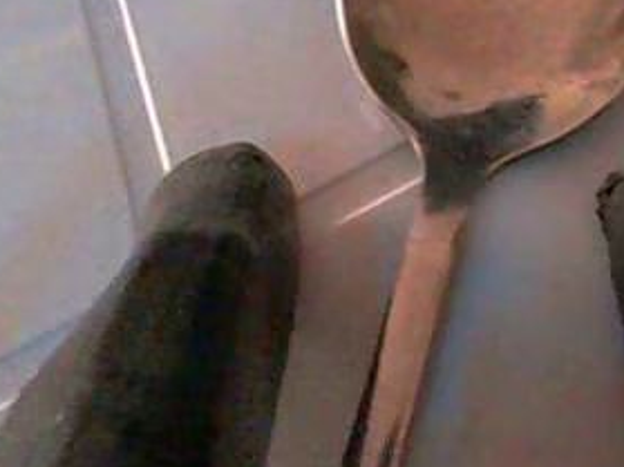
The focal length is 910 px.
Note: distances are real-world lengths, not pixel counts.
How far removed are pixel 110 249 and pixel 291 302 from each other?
0.03 m

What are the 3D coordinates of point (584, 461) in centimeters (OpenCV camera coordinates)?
(2.7, 2.3, 9.1)

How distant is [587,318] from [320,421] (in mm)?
30

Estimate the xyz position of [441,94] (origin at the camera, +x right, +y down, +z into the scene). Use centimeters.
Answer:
(1.6, -1.7, 10.7)

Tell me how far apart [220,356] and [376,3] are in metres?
0.06

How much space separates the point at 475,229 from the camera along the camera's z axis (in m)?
0.10

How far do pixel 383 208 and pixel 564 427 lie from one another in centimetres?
3.0

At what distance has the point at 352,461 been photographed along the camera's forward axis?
92 millimetres

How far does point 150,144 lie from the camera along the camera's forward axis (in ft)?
0.38

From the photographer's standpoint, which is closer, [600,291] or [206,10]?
[600,291]

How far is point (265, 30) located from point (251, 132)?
0.065 ft

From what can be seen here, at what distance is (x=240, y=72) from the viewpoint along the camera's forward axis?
11.8 centimetres

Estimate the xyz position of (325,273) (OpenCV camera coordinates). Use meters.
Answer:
(0.002, 0.004, 0.101)

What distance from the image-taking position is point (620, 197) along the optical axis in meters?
0.09

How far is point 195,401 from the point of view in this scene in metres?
0.07

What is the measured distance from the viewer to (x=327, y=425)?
0.10 metres

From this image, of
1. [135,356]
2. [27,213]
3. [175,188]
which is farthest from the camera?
[27,213]

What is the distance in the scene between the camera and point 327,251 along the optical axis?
0.10m

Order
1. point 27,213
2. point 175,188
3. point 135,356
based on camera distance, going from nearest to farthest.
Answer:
point 135,356 → point 175,188 → point 27,213

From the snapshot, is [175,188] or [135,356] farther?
[175,188]

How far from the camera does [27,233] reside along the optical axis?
0.11 meters

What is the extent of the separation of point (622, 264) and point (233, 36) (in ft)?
0.20
